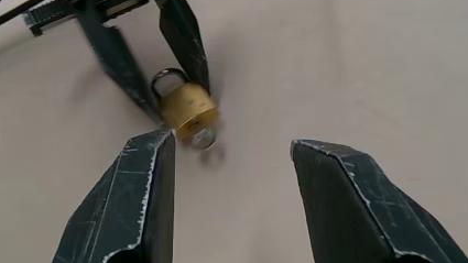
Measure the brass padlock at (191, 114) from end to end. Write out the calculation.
Physical size ≈ 4.4 cm
Edges: (160, 71), (212, 143)
Apparent size = √((212 − 160)² + (143 − 71)²) = 89 px
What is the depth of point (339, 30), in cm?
23.3
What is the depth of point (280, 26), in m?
0.24
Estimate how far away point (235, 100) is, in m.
0.22
